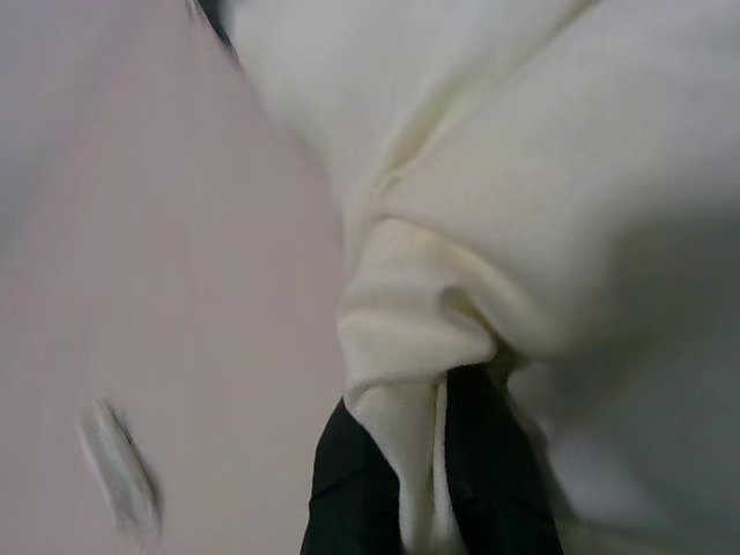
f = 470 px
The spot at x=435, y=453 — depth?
~6.5cm.
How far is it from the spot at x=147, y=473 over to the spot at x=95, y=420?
~11.5cm.
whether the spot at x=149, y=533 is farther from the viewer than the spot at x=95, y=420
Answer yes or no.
No.
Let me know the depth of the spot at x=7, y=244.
~89.4cm.
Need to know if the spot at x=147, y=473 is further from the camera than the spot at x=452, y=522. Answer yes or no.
Yes.
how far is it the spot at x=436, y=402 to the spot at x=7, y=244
~109.2cm.
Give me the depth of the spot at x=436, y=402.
~6.8cm.
